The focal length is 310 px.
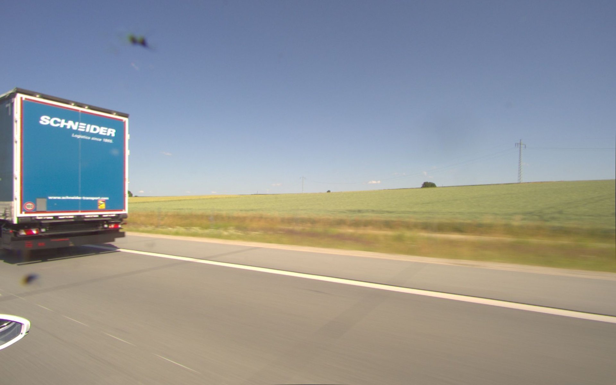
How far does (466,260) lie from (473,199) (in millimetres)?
48035

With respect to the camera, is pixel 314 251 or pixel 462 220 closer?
pixel 314 251

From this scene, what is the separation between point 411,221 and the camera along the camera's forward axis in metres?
23.4

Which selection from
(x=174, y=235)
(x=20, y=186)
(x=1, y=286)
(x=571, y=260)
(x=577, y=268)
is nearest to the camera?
(x=1, y=286)

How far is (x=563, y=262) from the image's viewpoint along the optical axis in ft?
27.5

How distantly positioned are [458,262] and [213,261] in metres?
6.02

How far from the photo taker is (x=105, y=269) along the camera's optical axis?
7.05 metres

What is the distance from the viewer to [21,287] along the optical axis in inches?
219

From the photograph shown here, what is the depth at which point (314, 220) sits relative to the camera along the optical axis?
2795 centimetres

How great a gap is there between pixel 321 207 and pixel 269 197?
40.4m

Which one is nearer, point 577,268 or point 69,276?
point 69,276

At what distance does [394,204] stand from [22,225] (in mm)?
39744

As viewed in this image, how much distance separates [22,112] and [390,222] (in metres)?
21.8

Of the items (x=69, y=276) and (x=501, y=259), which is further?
(x=501, y=259)

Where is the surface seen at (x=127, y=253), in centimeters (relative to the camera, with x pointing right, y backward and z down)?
(-507, -885, 150)

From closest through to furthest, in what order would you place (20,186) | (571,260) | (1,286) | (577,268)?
(1,286) → (20,186) → (577,268) → (571,260)

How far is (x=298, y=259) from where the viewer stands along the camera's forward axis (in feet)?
26.7

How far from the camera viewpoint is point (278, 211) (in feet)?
121

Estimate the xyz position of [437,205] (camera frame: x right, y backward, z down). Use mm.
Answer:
(16736, -40868, 855)

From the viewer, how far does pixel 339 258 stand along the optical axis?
824 centimetres

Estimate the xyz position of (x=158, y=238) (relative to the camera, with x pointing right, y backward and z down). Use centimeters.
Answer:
(-605, -1265, 156)

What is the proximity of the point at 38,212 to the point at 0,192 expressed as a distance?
1.90 metres

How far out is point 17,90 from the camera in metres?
7.11
